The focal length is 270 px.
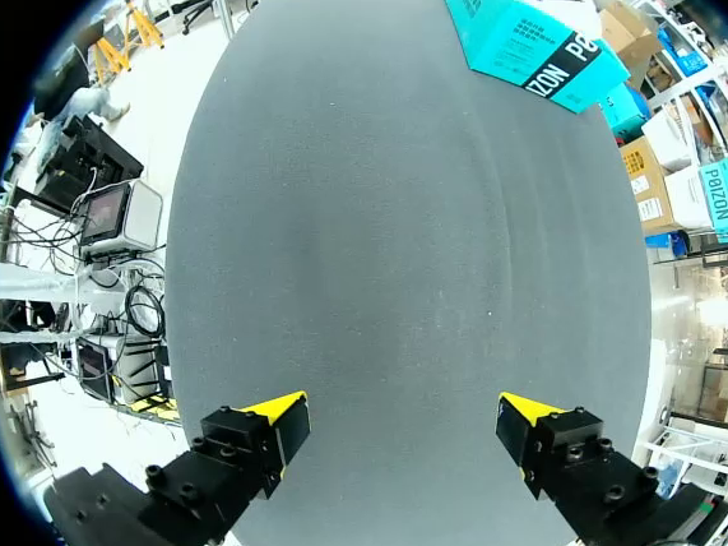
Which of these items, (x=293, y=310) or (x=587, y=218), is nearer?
(x=293, y=310)

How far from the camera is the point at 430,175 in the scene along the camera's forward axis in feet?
0.807

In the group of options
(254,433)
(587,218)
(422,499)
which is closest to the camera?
(254,433)

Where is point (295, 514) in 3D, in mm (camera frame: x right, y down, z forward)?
(-83, 244, 187)

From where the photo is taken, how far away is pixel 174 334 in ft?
0.672

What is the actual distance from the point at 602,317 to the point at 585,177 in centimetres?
20.5

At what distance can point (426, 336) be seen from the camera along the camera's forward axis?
22.4 centimetres

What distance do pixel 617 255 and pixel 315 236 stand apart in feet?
1.364

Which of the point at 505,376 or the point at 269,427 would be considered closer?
the point at 269,427

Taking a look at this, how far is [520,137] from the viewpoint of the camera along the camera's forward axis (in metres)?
0.269

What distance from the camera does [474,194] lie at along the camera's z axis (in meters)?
0.248

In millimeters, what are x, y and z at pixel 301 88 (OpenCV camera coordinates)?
(-78, -212, 251)

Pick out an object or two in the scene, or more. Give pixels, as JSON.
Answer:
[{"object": "shoebox", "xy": [533, 40]}]

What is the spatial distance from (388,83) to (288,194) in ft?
0.594

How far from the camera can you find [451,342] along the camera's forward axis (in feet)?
0.739

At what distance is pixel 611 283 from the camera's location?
0.840 feet

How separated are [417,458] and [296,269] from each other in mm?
207

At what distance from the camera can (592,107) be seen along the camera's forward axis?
315 mm
